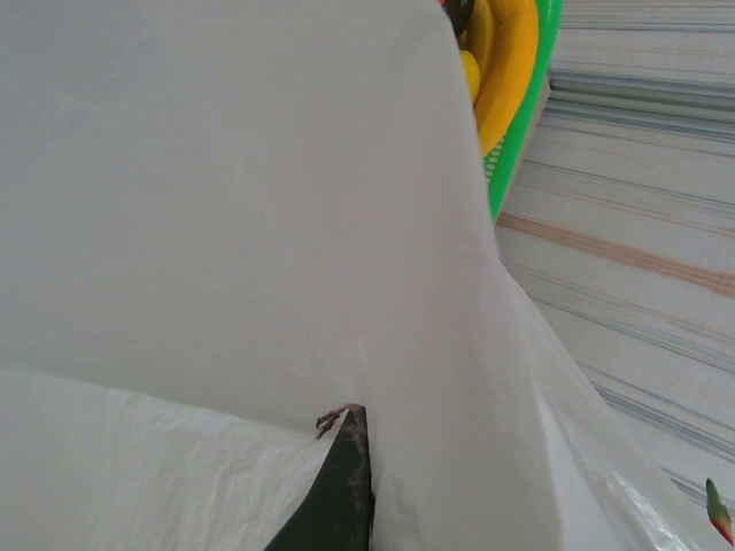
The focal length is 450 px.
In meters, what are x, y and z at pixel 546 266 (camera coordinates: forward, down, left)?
(0.791, -0.010, -0.325)

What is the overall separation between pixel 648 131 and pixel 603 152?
7.3 centimetres

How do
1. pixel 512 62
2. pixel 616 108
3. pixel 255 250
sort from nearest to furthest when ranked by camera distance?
pixel 255 250 → pixel 512 62 → pixel 616 108

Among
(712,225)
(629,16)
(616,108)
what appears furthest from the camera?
(616,108)

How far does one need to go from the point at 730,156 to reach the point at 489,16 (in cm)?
53.8

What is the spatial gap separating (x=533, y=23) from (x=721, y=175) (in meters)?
0.50

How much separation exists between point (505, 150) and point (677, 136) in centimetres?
46.4

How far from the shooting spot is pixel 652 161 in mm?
735

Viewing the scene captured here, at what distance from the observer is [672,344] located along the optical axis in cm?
68.1

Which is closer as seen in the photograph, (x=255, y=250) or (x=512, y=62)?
(x=255, y=250)

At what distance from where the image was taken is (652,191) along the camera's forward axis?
0.73 m

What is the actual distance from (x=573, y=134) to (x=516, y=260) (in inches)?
9.76

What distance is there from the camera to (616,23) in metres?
0.63

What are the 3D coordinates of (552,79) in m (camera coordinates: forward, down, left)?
(0.805, -0.350, -0.345)

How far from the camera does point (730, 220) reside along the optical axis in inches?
26.40

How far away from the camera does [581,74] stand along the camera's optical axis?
0.77 meters

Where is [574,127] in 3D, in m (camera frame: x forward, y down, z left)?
(0.806, -0.262, -0.384)

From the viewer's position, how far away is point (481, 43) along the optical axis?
1.352 feet

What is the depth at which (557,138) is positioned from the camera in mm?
818

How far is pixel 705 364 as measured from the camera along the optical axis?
2.154ft

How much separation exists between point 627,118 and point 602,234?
20.7 centimetres

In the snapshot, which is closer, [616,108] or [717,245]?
[717,245]

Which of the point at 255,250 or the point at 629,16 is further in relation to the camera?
the point at 629,16
